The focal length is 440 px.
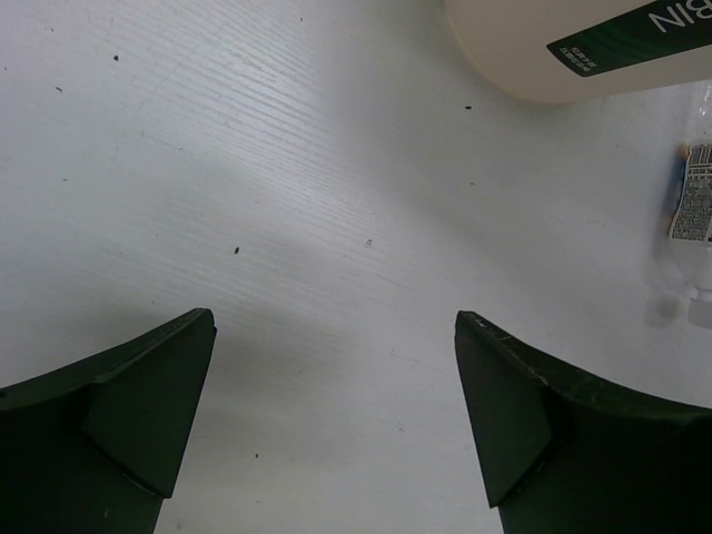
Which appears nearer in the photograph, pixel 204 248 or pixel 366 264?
pixel 204 248

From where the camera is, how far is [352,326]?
10.14 inches

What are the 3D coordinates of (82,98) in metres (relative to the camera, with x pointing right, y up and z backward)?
(-0.121, 0.079, -0.197)

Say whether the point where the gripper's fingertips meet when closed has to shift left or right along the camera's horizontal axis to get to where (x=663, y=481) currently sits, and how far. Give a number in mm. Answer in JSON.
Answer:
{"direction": "right", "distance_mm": 45}

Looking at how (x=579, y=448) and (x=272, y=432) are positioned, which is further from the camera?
(x=272, y=432)

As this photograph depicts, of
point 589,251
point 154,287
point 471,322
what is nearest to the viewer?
point 471,322

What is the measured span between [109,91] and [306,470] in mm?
230

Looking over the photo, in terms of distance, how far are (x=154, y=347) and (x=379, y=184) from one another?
6.65 inches

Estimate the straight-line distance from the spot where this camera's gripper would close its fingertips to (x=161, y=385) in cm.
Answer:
5.8

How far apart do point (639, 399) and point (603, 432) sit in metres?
0.018

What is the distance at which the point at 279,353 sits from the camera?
24.7 cm

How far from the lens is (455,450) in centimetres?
29.8

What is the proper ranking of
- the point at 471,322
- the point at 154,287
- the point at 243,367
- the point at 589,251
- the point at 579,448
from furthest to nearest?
the point at 589,251 → the point at 243,367 → the point at 154,287 → the point at 471,322 → the point at 579,448

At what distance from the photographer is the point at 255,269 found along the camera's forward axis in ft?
0.768

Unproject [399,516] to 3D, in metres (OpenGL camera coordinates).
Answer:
(0.035, -0.166, -0.294)

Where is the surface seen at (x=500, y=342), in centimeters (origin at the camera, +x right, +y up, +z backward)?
(3.9, -1.8, -11.0)

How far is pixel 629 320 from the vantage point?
0.328 metres

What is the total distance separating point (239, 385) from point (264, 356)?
0.069 ft

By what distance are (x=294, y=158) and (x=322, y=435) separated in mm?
163

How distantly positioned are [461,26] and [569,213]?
0.141 metres

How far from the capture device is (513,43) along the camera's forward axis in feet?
0.695

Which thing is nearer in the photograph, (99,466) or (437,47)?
(99,466)

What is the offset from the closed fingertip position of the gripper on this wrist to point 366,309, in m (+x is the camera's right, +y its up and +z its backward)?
(0.017, -0.006, -0.109)

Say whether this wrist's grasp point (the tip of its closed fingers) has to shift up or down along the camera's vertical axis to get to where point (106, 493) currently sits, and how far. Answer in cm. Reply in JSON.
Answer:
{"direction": "down", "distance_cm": 2.8}

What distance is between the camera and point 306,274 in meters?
0.243

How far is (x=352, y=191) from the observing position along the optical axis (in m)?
0.243

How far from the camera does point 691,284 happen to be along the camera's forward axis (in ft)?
1.066
